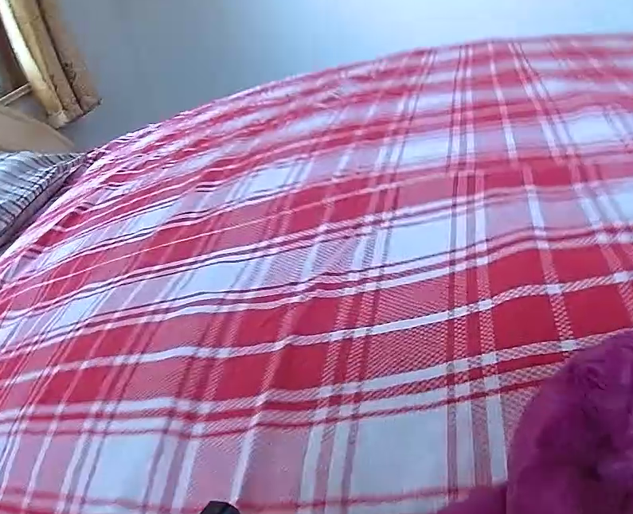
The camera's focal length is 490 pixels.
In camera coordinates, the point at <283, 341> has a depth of 29.2cm.
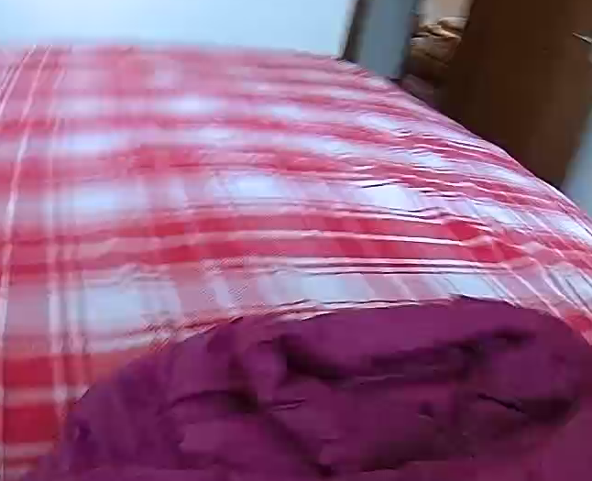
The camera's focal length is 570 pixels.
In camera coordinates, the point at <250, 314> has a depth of 40.0cm.
